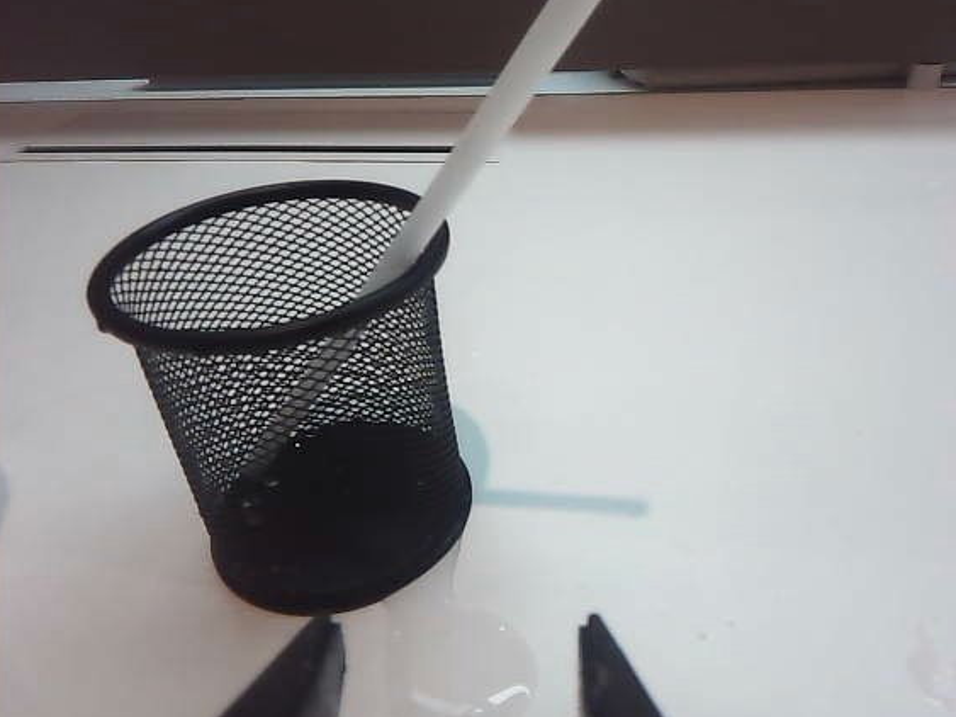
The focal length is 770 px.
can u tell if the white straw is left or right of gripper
Right, I think.
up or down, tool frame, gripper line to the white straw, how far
Target offset 2.4 in up.
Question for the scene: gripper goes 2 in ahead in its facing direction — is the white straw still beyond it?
yes
